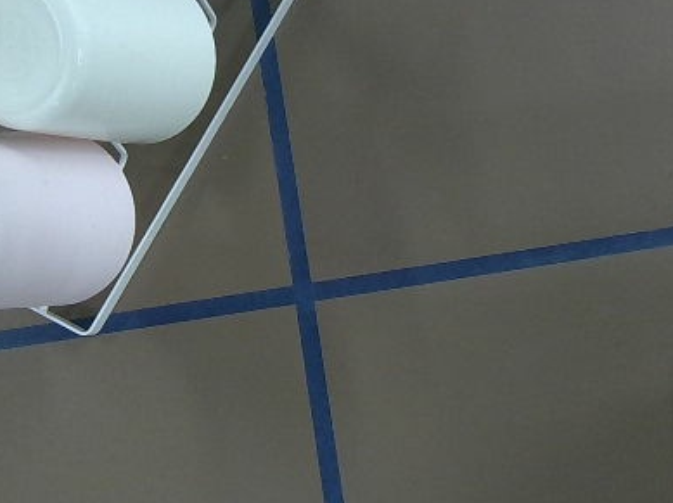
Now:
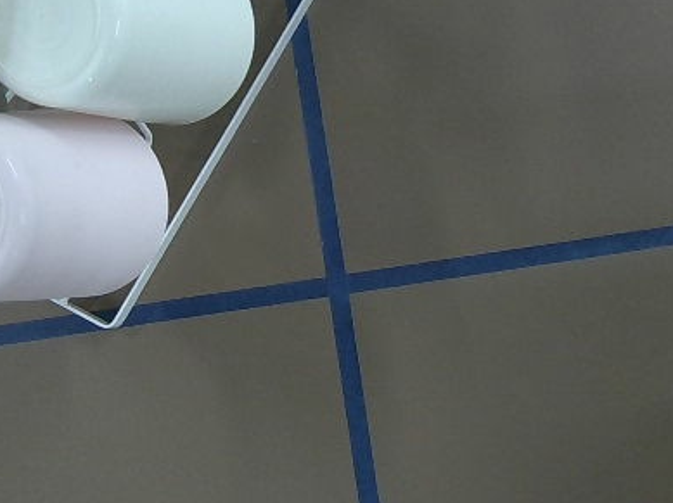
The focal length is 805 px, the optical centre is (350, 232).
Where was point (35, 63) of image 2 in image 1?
[5, 90]
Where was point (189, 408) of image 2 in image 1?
[162, 411]
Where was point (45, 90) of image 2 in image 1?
[15, 115]
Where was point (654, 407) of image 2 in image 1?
[605, 407]
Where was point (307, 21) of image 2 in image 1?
[274, 43]
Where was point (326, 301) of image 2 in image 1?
[292, 308]
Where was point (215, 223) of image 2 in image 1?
[187, 235]
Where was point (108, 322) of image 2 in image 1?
[85, 329]
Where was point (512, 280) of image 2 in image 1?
[469, 287]
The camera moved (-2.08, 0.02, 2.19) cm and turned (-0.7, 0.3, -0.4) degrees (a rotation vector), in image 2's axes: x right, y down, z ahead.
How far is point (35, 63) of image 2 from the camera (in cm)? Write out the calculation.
Match in image 1: (5, 90)
Lens distortion: small
Without the rotation = (5, 90) rotated by (0.7, -0.3, 0.4) degrees = (0, 77)
Shift in x = 0 - 35 = -35 px
Pixels from centre = 0 - 350 = -350 px
Depth = (focal length × move right - pixels from centre × move ahead) / shift = (805 × (-2.08) - (-350) × 2.19) / (-35) = (-1674.4 - (-766.5)) / (-35) = -907.9 / (-35) = 25.9 cm
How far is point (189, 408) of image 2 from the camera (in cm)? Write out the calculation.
Match in image 1: (162, 411)
Lens distortion: small
Without the rotation = (162, 411) rotated by (0.7, -0.3, 0.4) degrees = (157, 400)
Shift in x = 157 - 189 = -32 px
Pixels from centre = 157 - 350 = -193 px
Depth = (focal length × move right - pixels from centre × move ahead) / shift = (805 × (-2.08) - (-193) × 2.19) / (-32) = (-1674.4 - (-422.67)) / (-32) = -1251.73 / (-32) = 39.1 cm
